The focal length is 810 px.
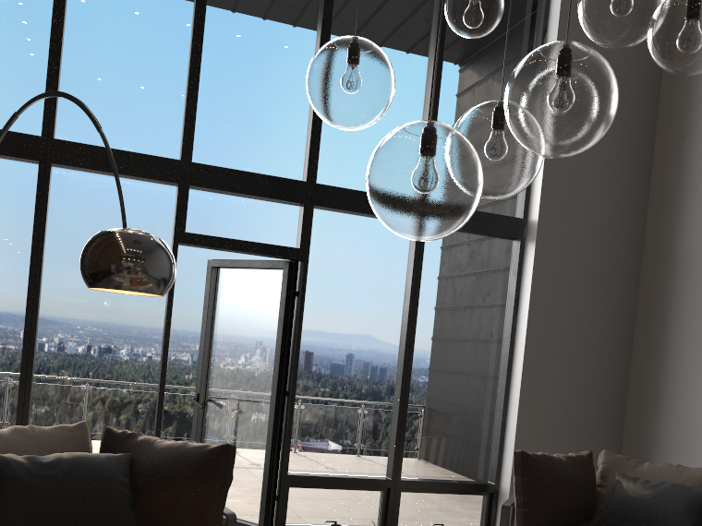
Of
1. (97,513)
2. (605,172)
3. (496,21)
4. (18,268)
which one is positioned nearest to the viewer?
(496,21)

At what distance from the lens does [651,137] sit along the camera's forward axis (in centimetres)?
646

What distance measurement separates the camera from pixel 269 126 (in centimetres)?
582

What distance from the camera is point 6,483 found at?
132 inches

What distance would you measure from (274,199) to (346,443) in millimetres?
1813

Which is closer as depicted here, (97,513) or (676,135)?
(97,513)

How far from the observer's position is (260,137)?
19.0ft

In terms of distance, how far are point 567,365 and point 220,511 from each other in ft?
11.1

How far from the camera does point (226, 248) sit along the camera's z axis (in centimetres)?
555

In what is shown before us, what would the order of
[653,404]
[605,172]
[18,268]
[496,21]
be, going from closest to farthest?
[496,21] < [18,268] < [653,404] < [605,172]

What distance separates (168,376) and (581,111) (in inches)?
844

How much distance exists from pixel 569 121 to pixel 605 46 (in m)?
0.63

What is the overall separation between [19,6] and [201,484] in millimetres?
3446

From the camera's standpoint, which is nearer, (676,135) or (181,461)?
(181,461)

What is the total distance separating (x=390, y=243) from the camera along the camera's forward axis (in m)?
6.02

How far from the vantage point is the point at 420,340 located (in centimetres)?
604

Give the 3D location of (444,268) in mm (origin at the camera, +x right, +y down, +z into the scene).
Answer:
(708, 42, 6139)

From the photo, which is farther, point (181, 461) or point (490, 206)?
point (490, 206)

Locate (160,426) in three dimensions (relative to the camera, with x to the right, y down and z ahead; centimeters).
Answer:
(-127, 109, 532)

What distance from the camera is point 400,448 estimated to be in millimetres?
5813

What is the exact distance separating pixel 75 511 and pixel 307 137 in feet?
10.7

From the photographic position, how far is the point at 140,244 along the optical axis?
107 inches

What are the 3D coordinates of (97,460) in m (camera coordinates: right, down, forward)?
(-1.15, 0.89, 3.62)
